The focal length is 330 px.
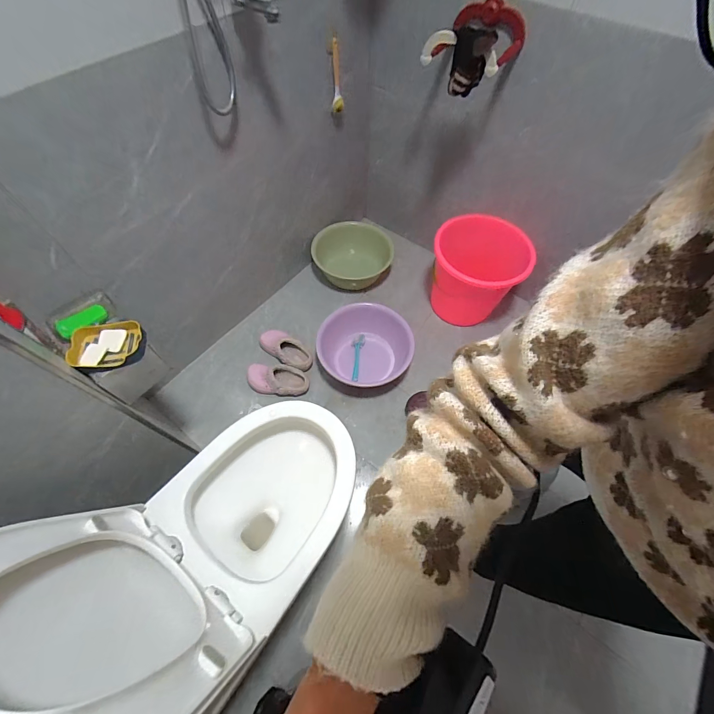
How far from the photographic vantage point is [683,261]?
140 mm

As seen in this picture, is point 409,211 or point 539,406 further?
point 409,211

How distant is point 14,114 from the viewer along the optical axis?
0.587 m

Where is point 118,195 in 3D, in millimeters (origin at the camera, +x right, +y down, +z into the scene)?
(-562, -382, 783)

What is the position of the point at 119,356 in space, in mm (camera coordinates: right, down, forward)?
(-472, -1, 658)

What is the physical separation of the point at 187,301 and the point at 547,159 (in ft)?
4.220

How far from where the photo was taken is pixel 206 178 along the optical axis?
0.934m

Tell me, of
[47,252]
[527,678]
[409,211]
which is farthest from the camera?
[409,211]

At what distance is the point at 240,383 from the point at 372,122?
109.3 centimetres

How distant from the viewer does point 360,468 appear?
1.107 metres

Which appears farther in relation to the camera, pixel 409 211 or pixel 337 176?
pixel 409 211

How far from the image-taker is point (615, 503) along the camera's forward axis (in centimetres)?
31.9

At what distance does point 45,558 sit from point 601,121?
162.7cm

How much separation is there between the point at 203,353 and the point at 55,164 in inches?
28.08

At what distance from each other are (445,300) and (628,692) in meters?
1.251

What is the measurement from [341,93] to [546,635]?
1.820 meters

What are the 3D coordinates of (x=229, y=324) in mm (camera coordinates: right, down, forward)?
(-504, -128, 1312)

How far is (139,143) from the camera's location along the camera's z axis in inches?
29.56

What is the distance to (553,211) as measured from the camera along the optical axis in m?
1.165

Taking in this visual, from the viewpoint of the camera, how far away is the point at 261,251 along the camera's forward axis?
4.148ft

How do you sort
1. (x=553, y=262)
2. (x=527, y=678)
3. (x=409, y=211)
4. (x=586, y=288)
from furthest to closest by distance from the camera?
(x=409, y=211) → (x=553, y=262) → (x=527, y=678) → (x=586, y=288)

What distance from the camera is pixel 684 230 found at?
0.141m

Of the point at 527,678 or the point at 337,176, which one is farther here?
the point at 337,176
